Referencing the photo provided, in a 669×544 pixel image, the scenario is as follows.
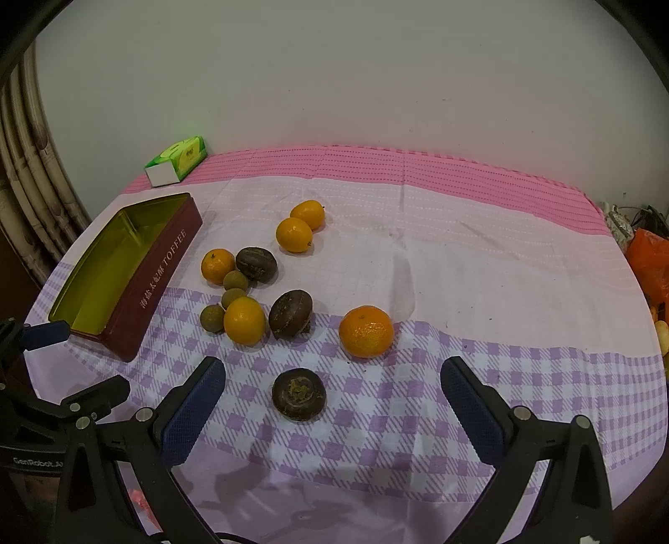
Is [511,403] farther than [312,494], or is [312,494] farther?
[511,403]

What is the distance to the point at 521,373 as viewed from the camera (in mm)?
171

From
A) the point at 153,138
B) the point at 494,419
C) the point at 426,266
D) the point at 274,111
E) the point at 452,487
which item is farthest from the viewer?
the point at 153,138

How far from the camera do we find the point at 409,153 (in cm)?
43.7

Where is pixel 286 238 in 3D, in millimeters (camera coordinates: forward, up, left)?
(261, 47, 48)

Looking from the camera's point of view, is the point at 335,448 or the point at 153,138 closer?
the point at 335,448

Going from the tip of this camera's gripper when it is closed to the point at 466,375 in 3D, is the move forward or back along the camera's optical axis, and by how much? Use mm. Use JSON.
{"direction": "back", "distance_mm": 46}

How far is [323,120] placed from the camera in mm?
436

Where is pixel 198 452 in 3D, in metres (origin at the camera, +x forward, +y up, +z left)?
(0.149, -0.131, 0.104)

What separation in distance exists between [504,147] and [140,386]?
66.9cm

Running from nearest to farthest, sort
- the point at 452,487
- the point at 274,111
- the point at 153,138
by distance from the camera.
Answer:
the point at 452,487
the point at 274,111
the point at 153,138

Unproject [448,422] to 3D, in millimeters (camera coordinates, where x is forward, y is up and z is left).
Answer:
(150, -98, -82)

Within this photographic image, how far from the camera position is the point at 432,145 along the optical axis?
0.425 meters

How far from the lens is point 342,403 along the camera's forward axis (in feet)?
0.575

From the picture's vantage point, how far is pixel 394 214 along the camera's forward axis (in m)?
0.313

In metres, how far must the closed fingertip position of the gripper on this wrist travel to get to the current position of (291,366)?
0.081

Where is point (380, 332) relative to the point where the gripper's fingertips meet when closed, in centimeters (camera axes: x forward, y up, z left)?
(4.9, 0.2, -3.2)

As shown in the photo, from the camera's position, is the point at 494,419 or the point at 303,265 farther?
the point at 303,265

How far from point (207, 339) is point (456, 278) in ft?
0.819

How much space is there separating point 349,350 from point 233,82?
54.9 centimetres

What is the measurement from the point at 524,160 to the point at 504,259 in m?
0.320

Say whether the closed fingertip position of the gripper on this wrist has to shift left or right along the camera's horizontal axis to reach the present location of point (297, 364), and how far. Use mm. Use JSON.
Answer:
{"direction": "left", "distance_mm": 29}

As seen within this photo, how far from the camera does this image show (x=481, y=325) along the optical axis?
206 millimetres

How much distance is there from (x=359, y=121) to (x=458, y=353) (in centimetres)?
44.0

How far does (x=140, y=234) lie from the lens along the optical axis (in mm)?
336

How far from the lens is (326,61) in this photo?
0.338 meters

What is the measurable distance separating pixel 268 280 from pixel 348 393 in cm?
13.8
